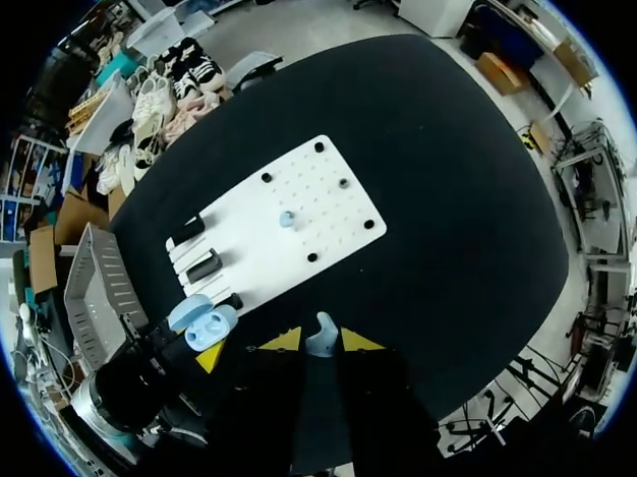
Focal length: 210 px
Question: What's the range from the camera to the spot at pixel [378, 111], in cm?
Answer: 28.0 cm

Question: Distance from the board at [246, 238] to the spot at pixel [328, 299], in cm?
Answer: 13.4 cm

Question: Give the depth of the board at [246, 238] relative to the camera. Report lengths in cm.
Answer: 27.4 cm

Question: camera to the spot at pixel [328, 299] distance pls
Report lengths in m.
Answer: 0.271 m

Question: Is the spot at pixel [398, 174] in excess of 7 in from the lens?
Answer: yes

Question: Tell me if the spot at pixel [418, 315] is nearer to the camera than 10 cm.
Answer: no

